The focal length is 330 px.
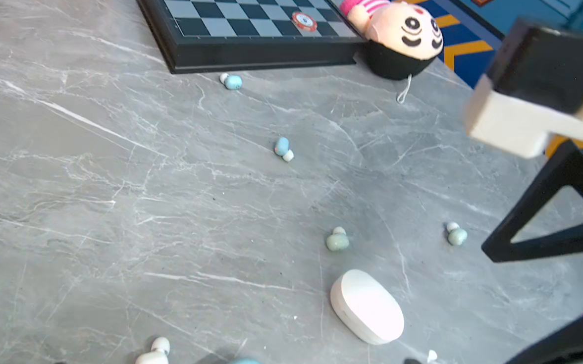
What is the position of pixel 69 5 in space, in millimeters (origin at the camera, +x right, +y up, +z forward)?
(-279, 207, 380)

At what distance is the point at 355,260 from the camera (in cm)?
33.7

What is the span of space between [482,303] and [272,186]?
0.789 ft

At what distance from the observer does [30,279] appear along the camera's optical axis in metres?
0.204

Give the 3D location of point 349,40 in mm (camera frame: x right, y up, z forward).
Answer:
(81, 198, 528)

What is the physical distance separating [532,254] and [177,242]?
0.251 m

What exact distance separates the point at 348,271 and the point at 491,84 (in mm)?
182

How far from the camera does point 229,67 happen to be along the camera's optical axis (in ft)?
1.401

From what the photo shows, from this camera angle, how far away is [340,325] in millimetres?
290

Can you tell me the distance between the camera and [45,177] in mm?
248

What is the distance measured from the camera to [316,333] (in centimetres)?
27.6

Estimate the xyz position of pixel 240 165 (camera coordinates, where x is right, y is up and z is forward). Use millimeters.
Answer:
(-56, 16, 345)

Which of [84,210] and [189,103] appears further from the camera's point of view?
[189,103]

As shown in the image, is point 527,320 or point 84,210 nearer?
point 84,210

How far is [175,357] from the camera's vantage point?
219 millimetres

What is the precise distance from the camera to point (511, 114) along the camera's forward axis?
0.152 meters

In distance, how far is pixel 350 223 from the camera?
14.28 inches

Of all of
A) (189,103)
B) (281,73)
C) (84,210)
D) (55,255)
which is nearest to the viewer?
(55,255)

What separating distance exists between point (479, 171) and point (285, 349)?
0.402 m

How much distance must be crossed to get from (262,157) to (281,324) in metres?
0.166

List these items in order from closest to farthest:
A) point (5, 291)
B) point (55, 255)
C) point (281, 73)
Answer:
point (5, 291) → point (55, 255) → point (281, 73)

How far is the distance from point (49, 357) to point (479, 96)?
0.890 ft

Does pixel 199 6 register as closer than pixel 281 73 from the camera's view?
Yes
